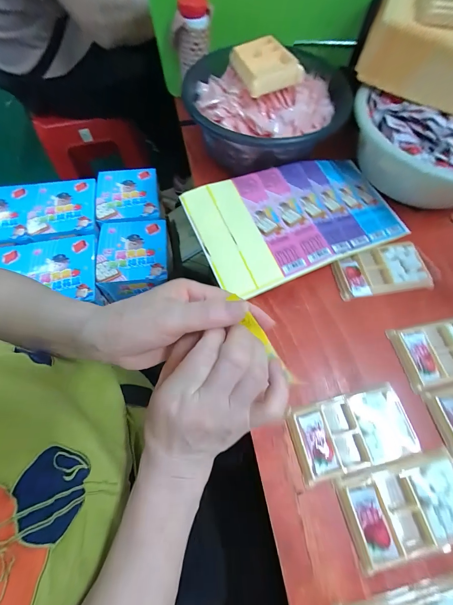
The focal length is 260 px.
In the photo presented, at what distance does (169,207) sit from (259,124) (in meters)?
0.95

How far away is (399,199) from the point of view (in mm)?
439

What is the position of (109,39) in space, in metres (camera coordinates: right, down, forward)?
(-0.268, -0.604, 0.602)

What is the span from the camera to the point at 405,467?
28.7cm

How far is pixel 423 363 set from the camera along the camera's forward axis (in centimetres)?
33.1

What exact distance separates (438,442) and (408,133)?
0.47m

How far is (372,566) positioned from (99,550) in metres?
0.26

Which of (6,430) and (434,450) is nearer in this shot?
(6,430)

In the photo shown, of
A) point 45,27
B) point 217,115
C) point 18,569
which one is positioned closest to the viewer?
point 18,569

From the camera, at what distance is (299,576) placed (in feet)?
0.84

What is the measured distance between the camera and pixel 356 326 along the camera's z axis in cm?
36.2

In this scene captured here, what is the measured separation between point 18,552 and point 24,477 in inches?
1.58

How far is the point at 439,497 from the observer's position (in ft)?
0.90

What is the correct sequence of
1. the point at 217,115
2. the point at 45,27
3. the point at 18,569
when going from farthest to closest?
1. the point at 45,27
2. the point at 217,115
3. the point at 18,569

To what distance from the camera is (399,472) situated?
28.5cm

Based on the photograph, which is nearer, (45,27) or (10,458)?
(10,458)

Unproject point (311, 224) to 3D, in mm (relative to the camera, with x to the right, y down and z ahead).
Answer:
(123, -113, 378)

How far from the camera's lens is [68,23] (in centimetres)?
57.8

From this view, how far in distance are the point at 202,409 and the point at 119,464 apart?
0.465 feet

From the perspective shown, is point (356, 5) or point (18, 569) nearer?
point (18, 569)

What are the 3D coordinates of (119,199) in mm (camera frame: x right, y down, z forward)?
(-257, -249, 631)

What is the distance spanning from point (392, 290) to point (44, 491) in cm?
44.3

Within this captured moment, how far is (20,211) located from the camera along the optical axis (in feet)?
2.04
